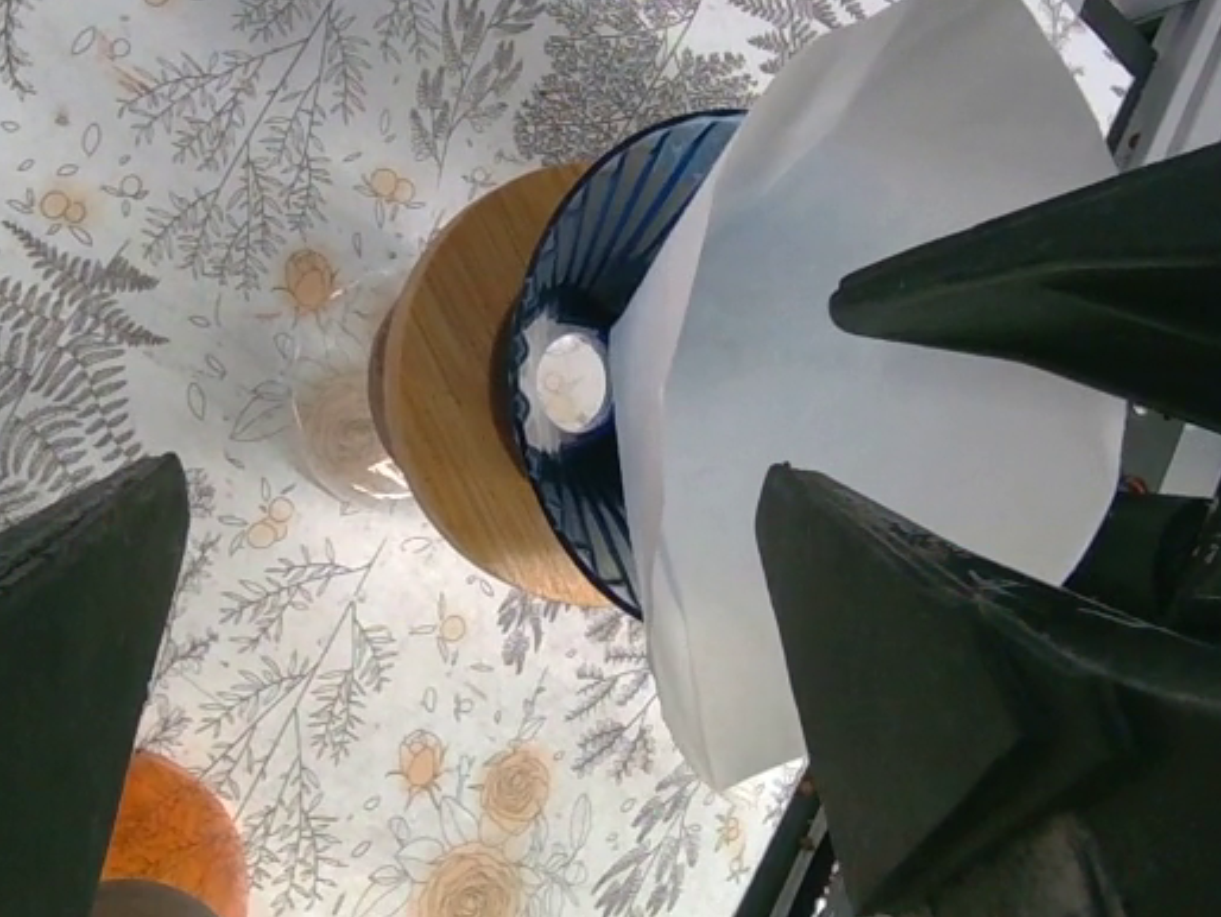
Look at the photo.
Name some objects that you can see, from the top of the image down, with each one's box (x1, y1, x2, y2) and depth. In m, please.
- blue striped bowl: [499, 109, 744, 618], 0.172 m
- round wooden lid: [371, 164, 608, 606], 0.215 m

